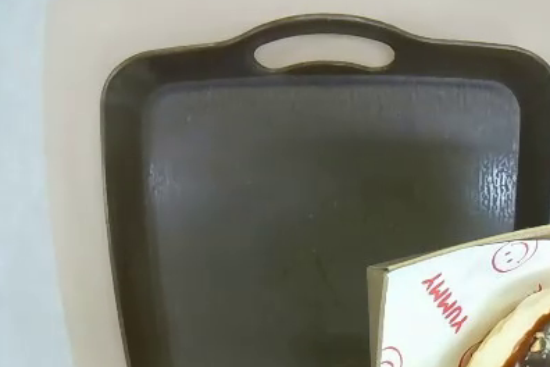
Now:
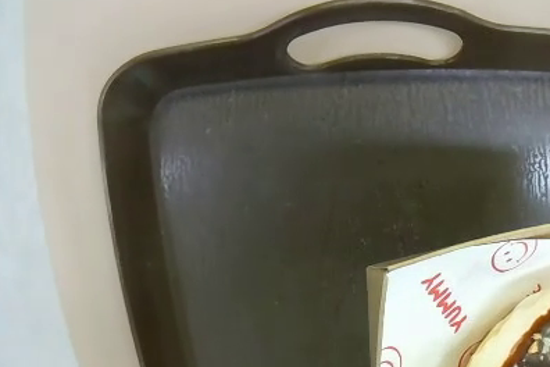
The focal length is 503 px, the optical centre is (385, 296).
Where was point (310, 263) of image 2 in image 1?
[264, 233]
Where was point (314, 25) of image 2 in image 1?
[275, 36]
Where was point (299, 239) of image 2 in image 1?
[256, 212]
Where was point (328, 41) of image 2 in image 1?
[288, 50]
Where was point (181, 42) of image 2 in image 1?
[171, 46]
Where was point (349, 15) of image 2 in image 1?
[302, 29]
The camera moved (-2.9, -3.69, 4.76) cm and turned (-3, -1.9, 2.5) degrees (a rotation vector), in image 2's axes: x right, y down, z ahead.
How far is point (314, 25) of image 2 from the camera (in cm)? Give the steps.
In image 1: (275, 36)
Lens distortion: too large to triangulate
Estimated depth ≈ 20.5 cm
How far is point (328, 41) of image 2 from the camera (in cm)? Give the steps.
In image 1: (288, 50)
Lens distortion: too large to triangulate
Estimated depth ≈ 22.8 cm
